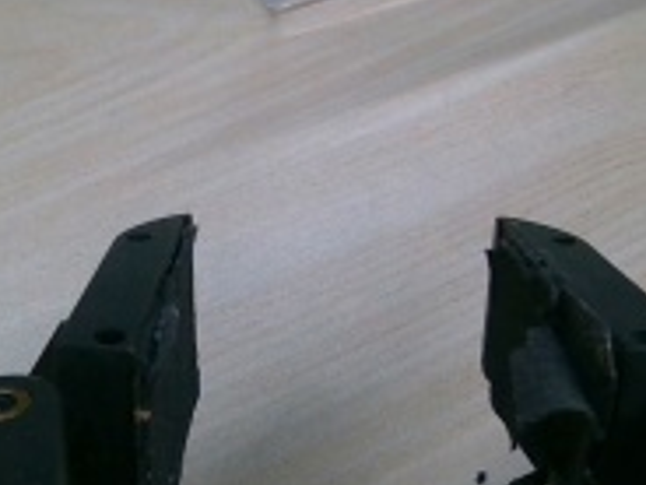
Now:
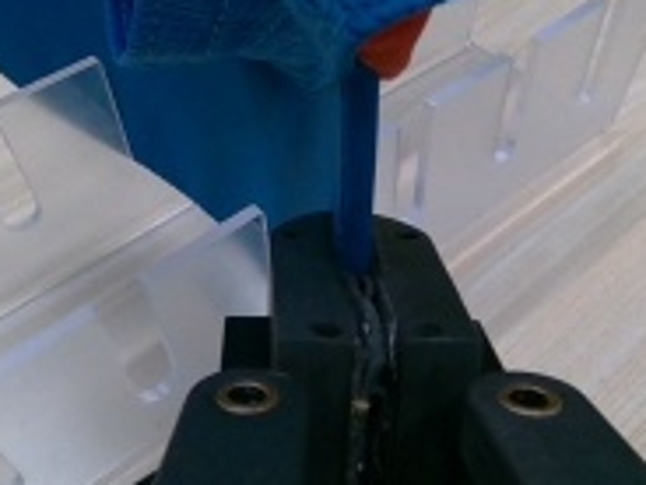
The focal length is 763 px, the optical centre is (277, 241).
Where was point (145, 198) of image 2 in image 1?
out of view
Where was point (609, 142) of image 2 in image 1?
out of view
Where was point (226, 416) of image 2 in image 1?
on the gripper
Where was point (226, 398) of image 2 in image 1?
on the gripper
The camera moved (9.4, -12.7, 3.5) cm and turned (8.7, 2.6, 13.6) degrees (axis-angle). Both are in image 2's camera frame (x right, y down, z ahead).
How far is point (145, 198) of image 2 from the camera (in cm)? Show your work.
Match in image 1: out of view, so can't triangulate
Depth by eye ~ 22.5 cm
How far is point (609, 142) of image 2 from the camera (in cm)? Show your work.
Match in image 1: out of view, so can't triangulate
Depth by eye ~ 26.1 cm
